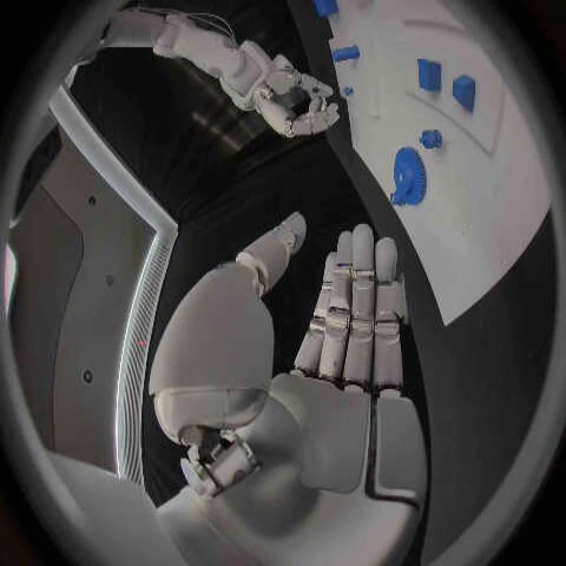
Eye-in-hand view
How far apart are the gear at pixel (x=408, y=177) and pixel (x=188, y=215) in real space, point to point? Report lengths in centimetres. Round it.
190
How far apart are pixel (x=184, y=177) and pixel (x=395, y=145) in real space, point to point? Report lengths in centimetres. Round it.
161
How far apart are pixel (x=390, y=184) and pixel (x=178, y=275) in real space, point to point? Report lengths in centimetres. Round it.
150
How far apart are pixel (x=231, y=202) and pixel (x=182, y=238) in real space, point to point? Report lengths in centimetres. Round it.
69
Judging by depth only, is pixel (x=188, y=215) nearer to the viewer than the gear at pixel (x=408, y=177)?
Nope
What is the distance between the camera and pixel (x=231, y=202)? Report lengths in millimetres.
1223
